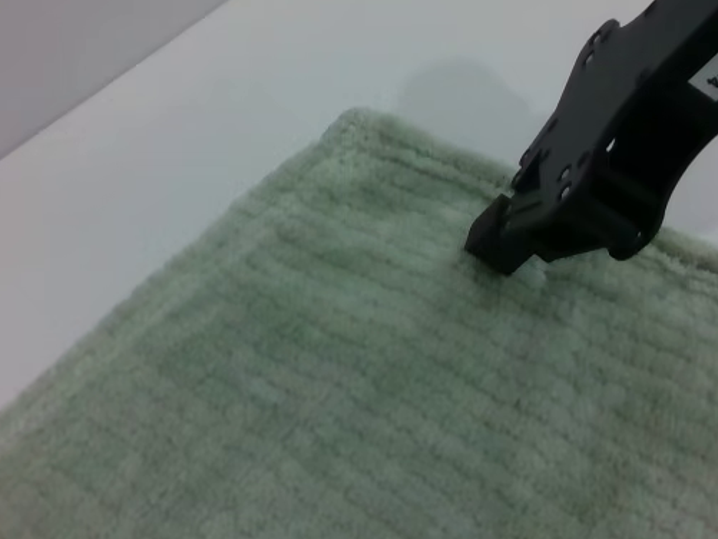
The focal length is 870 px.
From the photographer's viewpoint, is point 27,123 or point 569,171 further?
point 27,123

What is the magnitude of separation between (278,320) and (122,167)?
12.0cm

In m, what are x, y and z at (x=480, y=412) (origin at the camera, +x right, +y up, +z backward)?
(0.037, -0.044, -0.268)

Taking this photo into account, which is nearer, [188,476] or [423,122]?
[188,476]

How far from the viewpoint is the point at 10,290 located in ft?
1.08

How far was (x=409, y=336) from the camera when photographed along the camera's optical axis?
0.29 meters

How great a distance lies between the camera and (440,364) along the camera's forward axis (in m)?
0.28

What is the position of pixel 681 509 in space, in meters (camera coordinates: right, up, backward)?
(0.087, -0.065, -0.243)

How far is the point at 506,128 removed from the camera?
357 millimetres

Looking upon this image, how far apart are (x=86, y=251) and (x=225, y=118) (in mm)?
90

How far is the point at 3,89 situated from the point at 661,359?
0.29 m

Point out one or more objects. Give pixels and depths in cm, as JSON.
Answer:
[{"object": "towel", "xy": [291, 425], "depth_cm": 27.1}]

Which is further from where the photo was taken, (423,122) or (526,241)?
(423,122)

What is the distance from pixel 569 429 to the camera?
26.1 cm

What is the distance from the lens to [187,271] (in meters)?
0.32

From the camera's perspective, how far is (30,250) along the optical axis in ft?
1.12

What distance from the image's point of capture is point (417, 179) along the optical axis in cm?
33.8

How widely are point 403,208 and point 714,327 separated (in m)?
0.11
